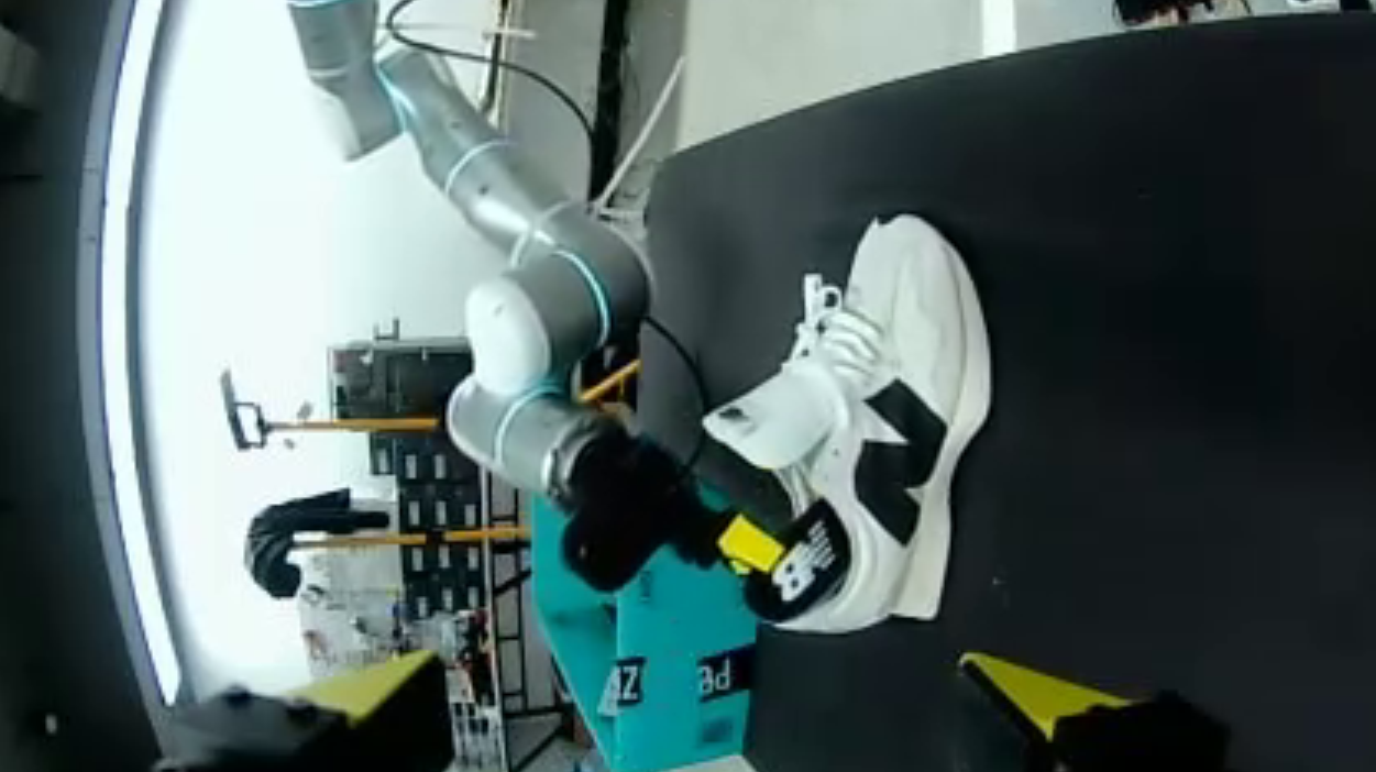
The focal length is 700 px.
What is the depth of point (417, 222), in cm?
309.5
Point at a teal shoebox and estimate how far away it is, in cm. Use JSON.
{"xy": [658, 654], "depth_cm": 65.9}
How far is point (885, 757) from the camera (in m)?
0.519
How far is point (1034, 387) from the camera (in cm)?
39.1
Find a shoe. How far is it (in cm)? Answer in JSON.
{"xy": [879, 404], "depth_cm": 43.1}
